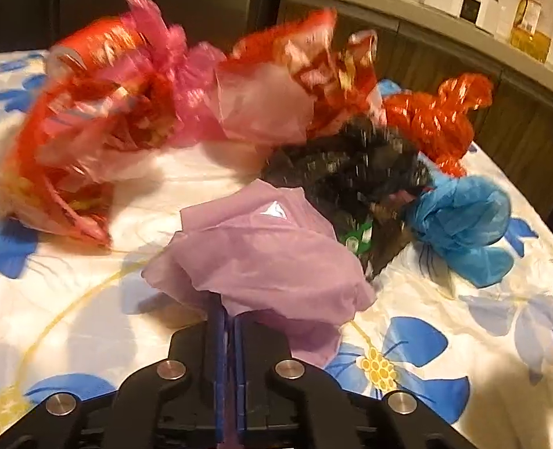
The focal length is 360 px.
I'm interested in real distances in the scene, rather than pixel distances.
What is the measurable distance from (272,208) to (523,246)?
258mm

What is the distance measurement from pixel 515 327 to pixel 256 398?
7.54 inches

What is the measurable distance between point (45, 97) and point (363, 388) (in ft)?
0.600

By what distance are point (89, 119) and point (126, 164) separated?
35 mm

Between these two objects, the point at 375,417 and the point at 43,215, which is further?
the point at 43,215

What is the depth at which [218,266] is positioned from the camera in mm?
108

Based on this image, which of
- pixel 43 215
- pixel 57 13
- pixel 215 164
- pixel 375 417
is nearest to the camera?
pixel 375 417

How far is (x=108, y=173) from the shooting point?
0.497 feet

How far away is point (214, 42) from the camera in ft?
2.659

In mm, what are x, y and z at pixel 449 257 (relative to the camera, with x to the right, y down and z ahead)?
(109, 21, 206)

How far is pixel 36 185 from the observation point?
4.91 inches

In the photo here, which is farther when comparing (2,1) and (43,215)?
(2,1)

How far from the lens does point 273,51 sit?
0.613ft

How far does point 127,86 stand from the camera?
0.142 meters

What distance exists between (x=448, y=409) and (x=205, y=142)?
0.736 feet

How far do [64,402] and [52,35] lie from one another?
1349mm

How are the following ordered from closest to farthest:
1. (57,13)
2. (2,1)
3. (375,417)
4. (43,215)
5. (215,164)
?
1. (375,417)
2. (43,215)
3. (215,164)
4. (2,1)
5. (57,13)

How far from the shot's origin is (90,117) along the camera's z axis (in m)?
0.132

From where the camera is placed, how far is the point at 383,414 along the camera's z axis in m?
0.068

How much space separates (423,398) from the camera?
0.451 ft

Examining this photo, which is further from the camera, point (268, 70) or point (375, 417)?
point (268, 70)

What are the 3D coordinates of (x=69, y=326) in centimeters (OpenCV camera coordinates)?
(-7.7, 4.0, 11.6)

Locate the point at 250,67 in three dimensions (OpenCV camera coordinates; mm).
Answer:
(-14, -94, 201)
